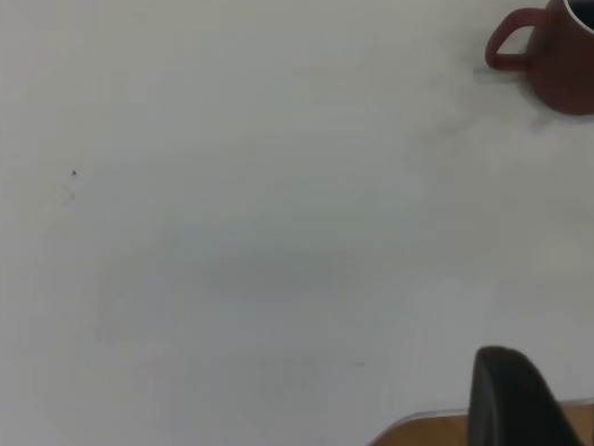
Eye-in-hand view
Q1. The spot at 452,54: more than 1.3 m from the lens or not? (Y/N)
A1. N

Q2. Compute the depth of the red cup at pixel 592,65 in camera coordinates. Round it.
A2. The distance between the lens and the red cup at pixel 592,65 is 50 cm.

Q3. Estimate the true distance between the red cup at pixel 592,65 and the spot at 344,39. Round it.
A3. The direct distance between the red cup at pixel 592,65 and the spot at 344,39 works out to 20 cm.

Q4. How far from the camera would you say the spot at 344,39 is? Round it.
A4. The spot at 344,39 has a depth from the camera of 59 cm.

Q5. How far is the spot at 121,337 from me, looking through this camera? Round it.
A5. The spot at 121,337 has a depth from the camera of 48 cm.

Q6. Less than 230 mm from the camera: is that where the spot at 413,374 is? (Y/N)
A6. N

